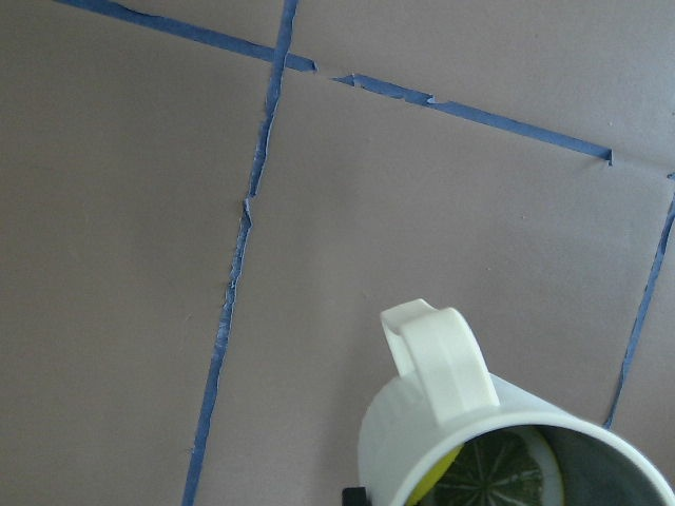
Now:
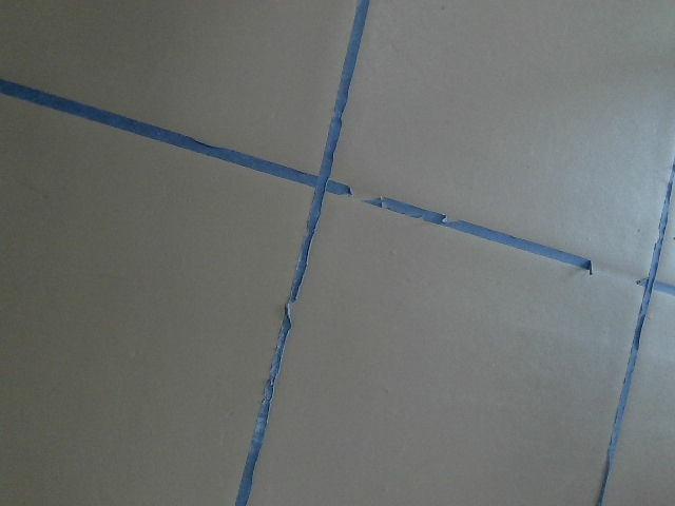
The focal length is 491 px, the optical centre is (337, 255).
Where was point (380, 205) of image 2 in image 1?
[352, 83]
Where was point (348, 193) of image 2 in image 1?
[313, 69]
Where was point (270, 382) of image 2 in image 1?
[231, 284]
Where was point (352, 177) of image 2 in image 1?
[317, 50]
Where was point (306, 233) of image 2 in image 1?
[264, 117]
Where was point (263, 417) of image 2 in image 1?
[225, 322]
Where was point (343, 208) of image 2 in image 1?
[307, 87]
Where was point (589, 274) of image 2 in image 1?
[608, 166]
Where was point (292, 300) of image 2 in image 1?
[251, 196]
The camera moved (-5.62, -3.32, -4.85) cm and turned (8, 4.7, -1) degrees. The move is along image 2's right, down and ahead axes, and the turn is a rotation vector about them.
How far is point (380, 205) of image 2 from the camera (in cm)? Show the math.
In image 1: (352, 83)
Lens distortion: small
Corrected for the turn = (352, 83) rotated by (-8, -4.7, 1) degrees = (314, 157)
Disparity in x = 314 - 380 = -66 px
Pixels from centre = 314 - 337 = -23 px
Depth = (focal length * move right - pixels from centre * move ahead) / disparity = (491 * (-5.62) - (-23) * (-4.85)) / (-66) = (-2759.42 - 111.55) / (-66) = -2870.97 / (-66) = 43.5 cm
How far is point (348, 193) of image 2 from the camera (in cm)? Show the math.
In image 1: (313, 69)
Lens distortion: small
Corrected for the turn = (313, 69) rotated by (-8, -4.7, 1) degrees = (277, 142)
Disparity in x = 277 - 348 = -71 px
Pixels from centre = 277 - 337 = -60 px
Depth = (focal length * move right - pixels from centre * move ahead) / disparity = (491 * (-5.62) - (-60) * (-4.85)) / (-71) = (-2759.42 - 291) / (-71) = -3050.42 / (-71) = 43.0 cm
